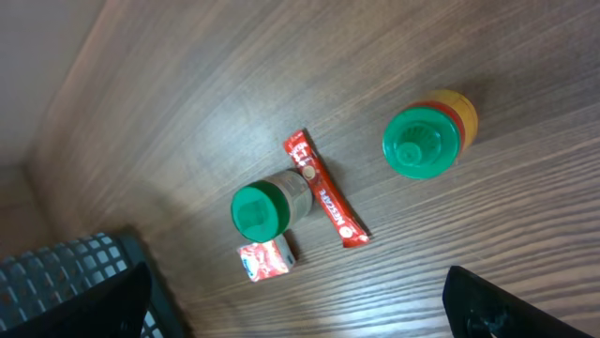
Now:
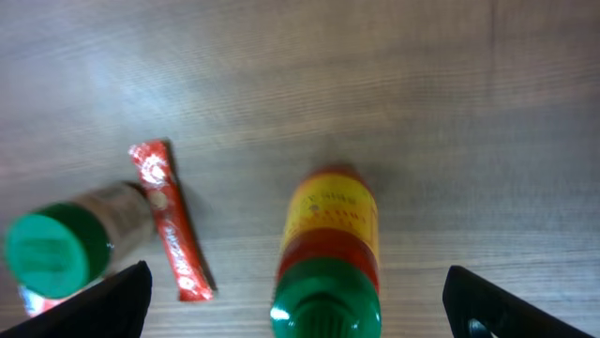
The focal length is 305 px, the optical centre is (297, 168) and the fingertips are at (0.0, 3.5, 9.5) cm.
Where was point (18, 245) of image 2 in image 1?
[238, 211]
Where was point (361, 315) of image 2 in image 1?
[442, 130]
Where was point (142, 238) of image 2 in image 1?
[305, 209]
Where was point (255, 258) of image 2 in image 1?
[393, 198]
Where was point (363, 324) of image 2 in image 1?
[443, 134]
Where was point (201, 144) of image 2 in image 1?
[326, 122]
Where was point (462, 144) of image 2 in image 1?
[549, 23]
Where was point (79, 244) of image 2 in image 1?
[269, 200]
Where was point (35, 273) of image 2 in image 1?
[250, 228]
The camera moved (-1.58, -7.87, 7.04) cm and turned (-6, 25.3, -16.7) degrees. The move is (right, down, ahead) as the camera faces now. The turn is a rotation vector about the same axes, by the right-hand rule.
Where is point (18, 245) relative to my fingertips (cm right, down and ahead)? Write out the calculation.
In image 1: (238, 211)
Lens distortion: small
Corrected for the turn = (238, 211) rotated by (6, -25.3, 16.7) degrees = (68, 139)
Parallax in y = 139 - 245 = -106 px
Pixels from centre = 139 - 168 = -29 px
Depth = (focal length * move down - pixels from centre * move ahead) / parallax = (305 * (-7.87) - (-29) * 7.04) / (-106) = (-2400.35 - (-204.16)) / (-106) = -2196.19 / (-106) = 20.7 cm
Right of the camera ≈ -19.1 cm
Down from the camera ≈ 5.3 cm
From the fingertips = (right, down, depth) - fingertips = (-19.1, 5.3, 20.7) - (0.0, 3.5, 9.5) = (-19.1, 1.8, 11.2) cm
Between the fingers? no
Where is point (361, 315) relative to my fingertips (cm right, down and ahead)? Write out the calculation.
In image 1: (442, 130)
Lens distortion: small
Corrected for the turn = (442, 130) rotated by (6, -25.3, 16.7) degrees = (309, 124)
Parallax in y = 124 - 315 = -191 px
Pixels from centre = 124 - 168 = -44 px
Depth = (focal length * move down - pixels from centre * move ahead) / parallax = (305 * (-7.87) - (-44) * 7.04) / (-191) = (-2400.35 - (-309.76)) / (-191) = -2090.59 / (-191) = 10.9 cm
Right of the camera = (x - centre x) * depth / focal length = (361 - 297) * 10.9 / 305 = 2.3 cm
Down from the camera = (y - centre y) * depth / focal length = (315 - 168) * 10.9 / 305 = 5.3 cm
From the fingertips = (right, down, depth) - fingertips = (2.3, 5.3, 10.9) - (0.0, 3.5, 9.5) = (2.3, 1.8, 1.4) cm
Between the fingers? no
